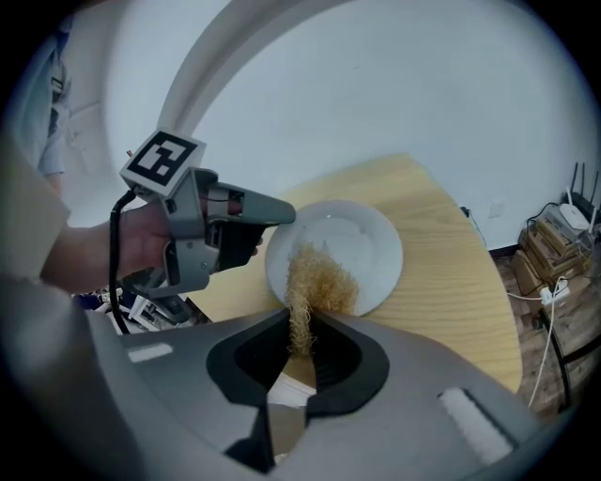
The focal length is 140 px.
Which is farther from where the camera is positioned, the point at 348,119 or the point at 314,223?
the point at 348,119

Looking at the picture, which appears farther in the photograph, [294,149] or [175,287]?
[294,149]

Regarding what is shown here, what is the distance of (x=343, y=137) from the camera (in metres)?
0.43

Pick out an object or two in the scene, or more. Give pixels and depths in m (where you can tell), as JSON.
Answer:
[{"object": "scrubber", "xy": [315, 279], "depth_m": 0.110}, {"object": "plate", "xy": [352, 246]}]

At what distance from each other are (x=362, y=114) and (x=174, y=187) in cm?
55.2

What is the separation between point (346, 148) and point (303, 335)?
1.859 ft

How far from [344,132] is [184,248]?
1.834 ft

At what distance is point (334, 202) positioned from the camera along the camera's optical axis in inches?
6.97

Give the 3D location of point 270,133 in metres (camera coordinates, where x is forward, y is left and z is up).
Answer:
(0.506, 0.132, 0.437)

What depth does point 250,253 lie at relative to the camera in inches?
7.00

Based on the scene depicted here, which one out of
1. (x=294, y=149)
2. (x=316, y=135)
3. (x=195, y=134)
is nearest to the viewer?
(x=316, y=135)

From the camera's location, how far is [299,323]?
0.09m

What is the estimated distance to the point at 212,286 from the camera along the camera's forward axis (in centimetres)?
26.6

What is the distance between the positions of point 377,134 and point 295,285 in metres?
0.55

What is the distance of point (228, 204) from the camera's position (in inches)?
5.08

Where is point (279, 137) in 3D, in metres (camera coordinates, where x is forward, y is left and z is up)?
(0.508, 0.095, 0.415)

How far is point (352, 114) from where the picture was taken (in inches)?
14.64

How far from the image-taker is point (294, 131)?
0.48 meters
